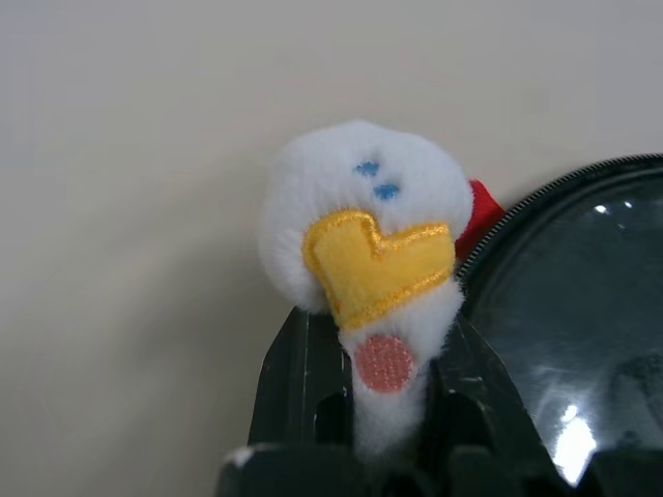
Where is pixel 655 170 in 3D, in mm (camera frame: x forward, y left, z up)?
(151, -121, 31)

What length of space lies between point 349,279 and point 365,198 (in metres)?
0.014

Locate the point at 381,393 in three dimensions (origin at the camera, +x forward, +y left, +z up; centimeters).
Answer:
(6.4, -0.8, -2.2)

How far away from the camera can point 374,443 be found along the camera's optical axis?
6.5cm

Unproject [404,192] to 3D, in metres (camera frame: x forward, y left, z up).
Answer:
(0.070, -0.013, 0.010)

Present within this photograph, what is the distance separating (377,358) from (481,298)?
77 millimetres

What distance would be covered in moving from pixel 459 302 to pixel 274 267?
0.033 metres

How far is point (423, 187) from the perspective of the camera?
7.1cm

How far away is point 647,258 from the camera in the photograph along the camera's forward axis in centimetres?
13.9

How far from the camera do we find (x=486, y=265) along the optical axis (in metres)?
0.133

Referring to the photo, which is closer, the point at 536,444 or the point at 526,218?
the point at 536,444

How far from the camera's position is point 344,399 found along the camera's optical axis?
61 millimetres

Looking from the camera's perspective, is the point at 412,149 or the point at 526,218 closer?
the point at 412,149

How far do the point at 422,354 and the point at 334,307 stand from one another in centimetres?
1.6

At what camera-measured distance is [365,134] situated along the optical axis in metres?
0.075

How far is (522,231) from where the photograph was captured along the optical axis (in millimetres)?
139

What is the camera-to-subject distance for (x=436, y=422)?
65 mm

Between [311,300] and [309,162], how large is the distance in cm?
2.5

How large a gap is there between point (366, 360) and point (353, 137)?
3.9cm

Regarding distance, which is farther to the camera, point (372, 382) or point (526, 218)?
point (526, 218)

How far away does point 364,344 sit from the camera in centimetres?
6.5
